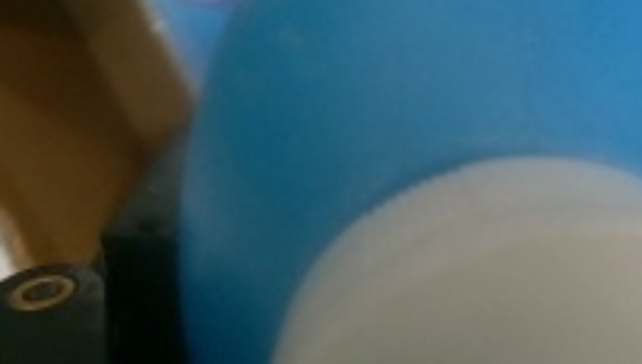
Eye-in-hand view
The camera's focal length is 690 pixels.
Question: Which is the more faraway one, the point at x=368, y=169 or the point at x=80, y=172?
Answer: The point at x=80, y=172

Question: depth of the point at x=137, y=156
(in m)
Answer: 0.410 m

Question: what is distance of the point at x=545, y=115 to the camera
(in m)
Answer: 0.077 m

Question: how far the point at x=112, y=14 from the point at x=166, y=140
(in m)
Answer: 0.079 m

